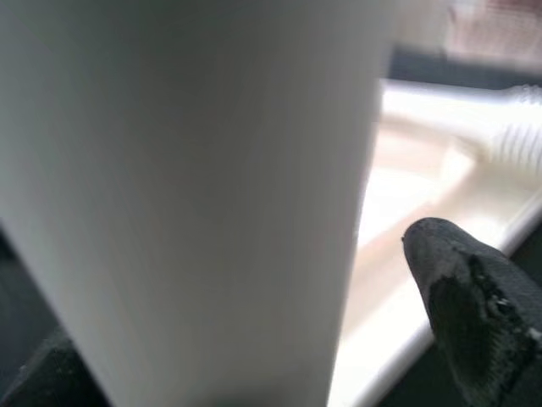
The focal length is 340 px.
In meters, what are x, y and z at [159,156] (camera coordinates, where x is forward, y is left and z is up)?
(0.043, 0.014, 0.006)

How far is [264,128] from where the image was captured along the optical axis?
44 millimetres

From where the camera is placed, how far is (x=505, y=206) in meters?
0.248

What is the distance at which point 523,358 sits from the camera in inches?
2.20

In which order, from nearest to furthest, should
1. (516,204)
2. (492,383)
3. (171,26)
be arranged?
(171,26)
(492,383)
(516,204)

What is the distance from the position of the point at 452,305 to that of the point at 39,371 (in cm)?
7.8

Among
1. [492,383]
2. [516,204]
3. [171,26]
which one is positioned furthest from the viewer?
[516,204]

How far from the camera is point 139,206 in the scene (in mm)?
46

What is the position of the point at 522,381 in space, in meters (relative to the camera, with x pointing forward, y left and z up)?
(0.056, -0.041, -0.029)

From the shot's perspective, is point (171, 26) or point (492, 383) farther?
point (492, 383)

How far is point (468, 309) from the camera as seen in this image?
0.217 feet

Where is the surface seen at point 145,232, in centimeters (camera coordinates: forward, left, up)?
(4.8, 1.8, -0.4)

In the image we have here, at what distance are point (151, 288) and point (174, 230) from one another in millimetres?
11

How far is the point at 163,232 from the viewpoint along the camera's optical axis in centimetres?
4.8

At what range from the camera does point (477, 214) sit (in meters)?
0.249

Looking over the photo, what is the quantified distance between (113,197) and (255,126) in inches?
0.82

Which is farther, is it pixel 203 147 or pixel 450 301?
pixel 450 301

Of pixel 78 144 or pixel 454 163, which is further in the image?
pixel 454 163

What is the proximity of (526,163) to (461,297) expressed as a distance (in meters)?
0.226

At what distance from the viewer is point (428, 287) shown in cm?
7.9

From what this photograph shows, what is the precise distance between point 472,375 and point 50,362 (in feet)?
0.251

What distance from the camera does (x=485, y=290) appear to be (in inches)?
2.55
